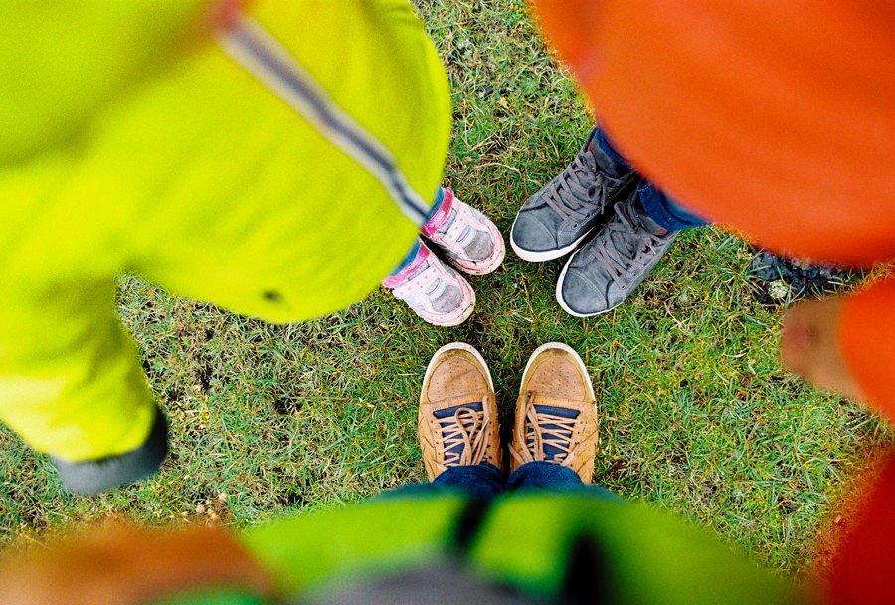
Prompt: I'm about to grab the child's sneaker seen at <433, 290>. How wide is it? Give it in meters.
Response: Approximately 0.074 meters.

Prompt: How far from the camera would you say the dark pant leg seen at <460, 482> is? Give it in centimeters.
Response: The depth is 84.4 centimeters.

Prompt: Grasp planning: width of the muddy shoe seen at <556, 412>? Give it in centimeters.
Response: Looks like 10.8 centimeters.

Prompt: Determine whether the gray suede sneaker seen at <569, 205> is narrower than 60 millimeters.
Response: no

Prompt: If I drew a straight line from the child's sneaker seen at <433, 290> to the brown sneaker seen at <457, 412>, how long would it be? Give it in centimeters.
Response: Roughly 17.4 centimeters in a straight line.

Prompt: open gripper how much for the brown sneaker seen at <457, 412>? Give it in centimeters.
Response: That'd be about 10.5 centimeters.

